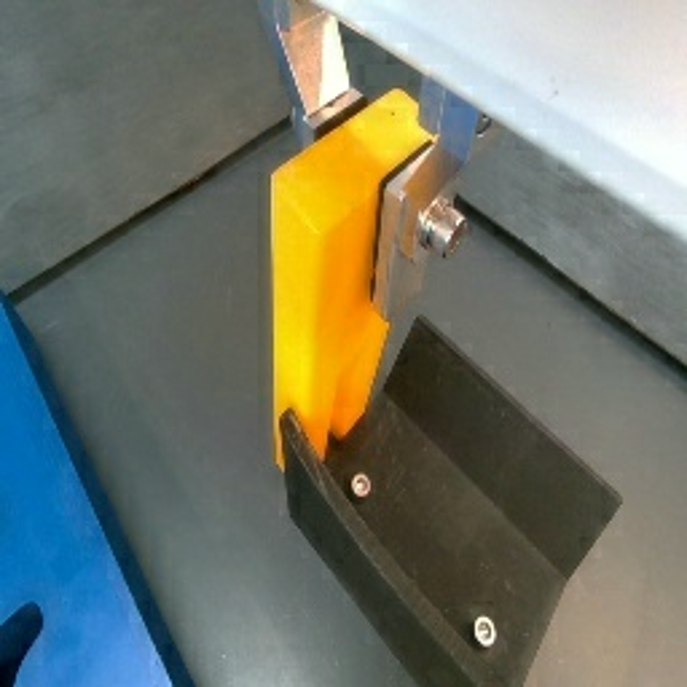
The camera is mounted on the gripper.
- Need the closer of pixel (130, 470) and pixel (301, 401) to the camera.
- pixel (301, 401)
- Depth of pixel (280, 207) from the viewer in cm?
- 12.6 cm
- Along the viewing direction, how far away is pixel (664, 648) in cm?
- 19.8 cm
